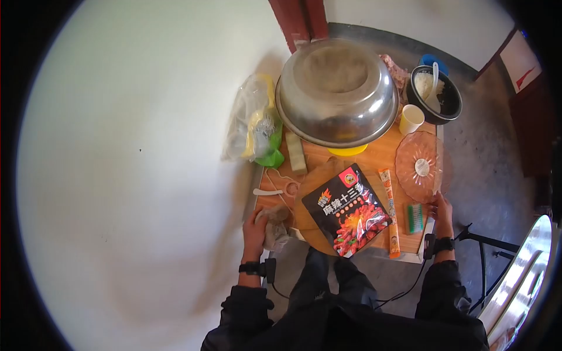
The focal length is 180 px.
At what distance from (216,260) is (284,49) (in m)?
0.820

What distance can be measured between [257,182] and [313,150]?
229mm

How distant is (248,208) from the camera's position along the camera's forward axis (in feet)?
2.128

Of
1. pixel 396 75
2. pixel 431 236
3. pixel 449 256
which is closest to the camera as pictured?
pixel 449 256

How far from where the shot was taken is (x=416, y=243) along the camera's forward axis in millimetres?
477

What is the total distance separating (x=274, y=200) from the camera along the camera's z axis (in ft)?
1.935

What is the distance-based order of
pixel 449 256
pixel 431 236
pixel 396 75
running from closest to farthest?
1. pixel 449 256
2. pixel 431 236
3. pixel 396 75

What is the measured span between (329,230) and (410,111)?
0.425 m

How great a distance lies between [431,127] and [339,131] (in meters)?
0.407

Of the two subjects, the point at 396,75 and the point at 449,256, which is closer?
the point at 449,256

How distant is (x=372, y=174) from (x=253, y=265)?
356 mm

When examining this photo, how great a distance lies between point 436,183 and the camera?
0.480 meters

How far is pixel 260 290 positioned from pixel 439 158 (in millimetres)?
705

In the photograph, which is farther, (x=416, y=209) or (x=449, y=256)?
(x=416, y=209)

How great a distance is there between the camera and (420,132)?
0.480 metres

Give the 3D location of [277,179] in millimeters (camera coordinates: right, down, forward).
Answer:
(-45, -9, 602)

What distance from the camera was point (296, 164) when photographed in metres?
0.551

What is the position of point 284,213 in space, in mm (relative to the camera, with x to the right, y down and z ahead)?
(-21, 94, 546)

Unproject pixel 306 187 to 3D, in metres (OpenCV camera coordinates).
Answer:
(0.034, 0.011, 0.396)

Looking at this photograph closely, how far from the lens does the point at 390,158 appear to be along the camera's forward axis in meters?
0.520

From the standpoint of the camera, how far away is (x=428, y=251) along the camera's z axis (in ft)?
1.169

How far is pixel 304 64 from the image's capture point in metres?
0.367
